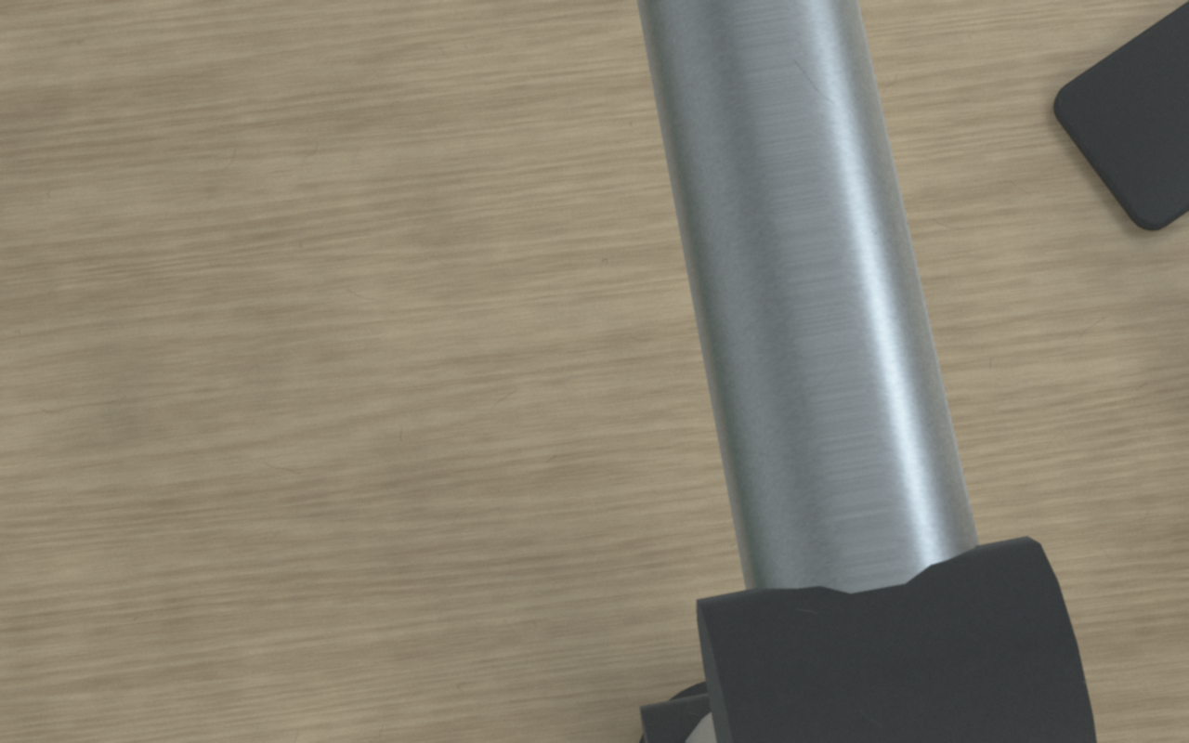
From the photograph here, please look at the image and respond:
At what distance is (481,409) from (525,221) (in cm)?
7.9

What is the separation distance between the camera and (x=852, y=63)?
0.599 meters

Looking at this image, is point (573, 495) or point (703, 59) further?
point (573, 495)

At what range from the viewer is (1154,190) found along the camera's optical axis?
1.227 m

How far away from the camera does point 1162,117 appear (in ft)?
4.043

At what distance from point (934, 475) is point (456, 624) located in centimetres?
66.2

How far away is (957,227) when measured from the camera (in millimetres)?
1233

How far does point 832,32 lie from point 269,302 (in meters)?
0.656

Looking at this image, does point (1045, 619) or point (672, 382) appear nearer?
point (1045, 619)

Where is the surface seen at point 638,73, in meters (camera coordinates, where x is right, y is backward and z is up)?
(0.018, -1.245, 0.122)

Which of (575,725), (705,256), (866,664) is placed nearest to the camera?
(866,664)

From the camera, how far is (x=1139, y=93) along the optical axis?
1.234 meters

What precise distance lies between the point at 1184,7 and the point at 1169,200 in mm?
81

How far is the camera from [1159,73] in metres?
1.236

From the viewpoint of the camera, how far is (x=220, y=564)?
1.209m

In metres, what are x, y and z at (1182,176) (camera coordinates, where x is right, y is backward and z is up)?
(0.238, -1.228, 0.079)

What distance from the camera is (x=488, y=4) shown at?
1.250 metres

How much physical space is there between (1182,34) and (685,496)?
0.278 metres

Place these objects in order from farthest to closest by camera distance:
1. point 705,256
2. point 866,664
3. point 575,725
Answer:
point 575,725, point 705,256, point 866,664

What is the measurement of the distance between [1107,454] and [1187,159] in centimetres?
12.5

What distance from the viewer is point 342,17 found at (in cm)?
124.9

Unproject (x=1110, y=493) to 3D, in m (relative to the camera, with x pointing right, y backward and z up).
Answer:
(0.207, -1.213, -0.049)
